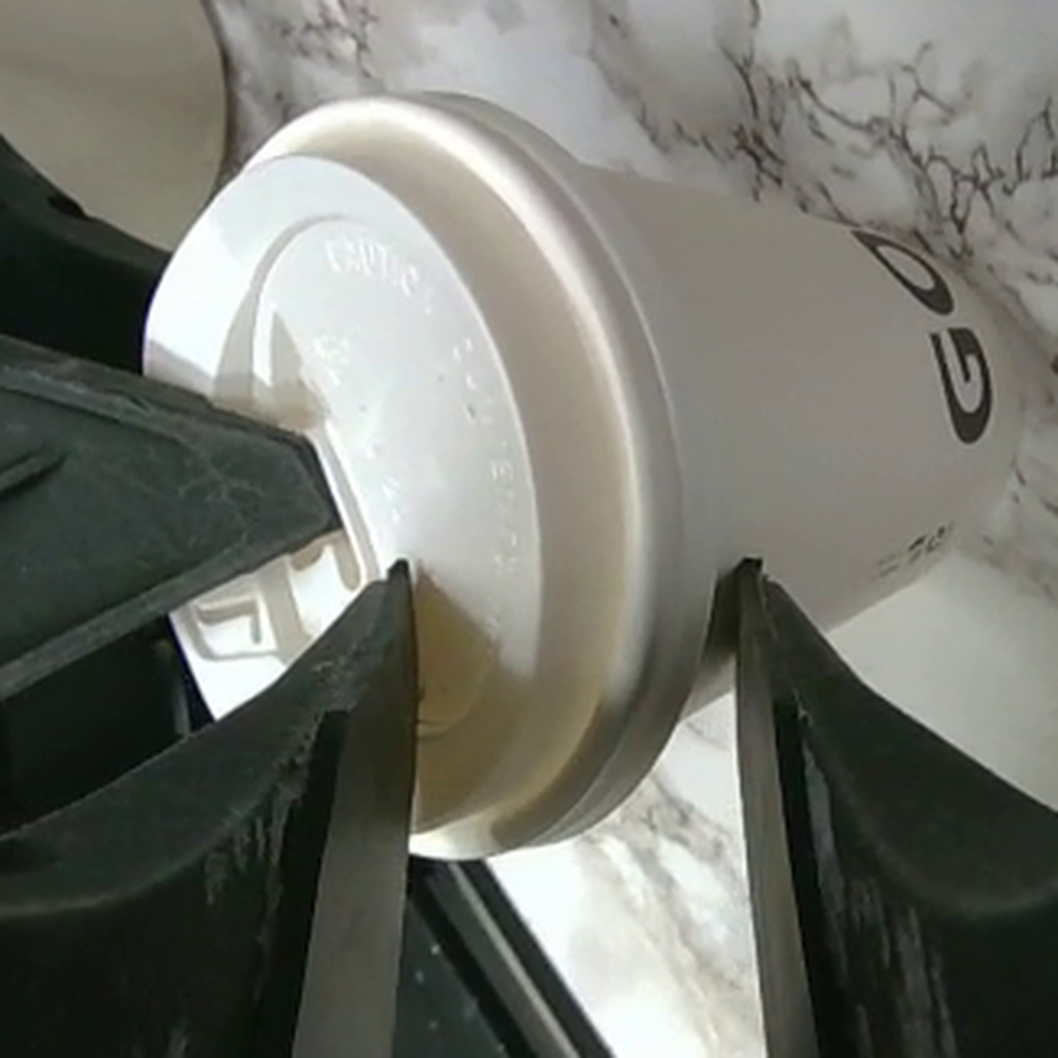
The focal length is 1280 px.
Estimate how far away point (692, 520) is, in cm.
12.5
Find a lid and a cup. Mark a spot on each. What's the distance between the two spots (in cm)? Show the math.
Lid: pixel (404, 342), depth ~ 13.2 cm
Cup: pixel (582, 391), depth ~ 12.3 cm
Difference in the image plane ~ 2.0 cm
Depth difference = 13.2 - 12.3 = 0.9 cm
Straight-line distance = sqrt(difference in the image plane**2 + depth difference**2) = sqrt(2.0**2 + 0.9**2) = 2.2 cm
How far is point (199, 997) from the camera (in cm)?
6.5
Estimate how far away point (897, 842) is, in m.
0.076
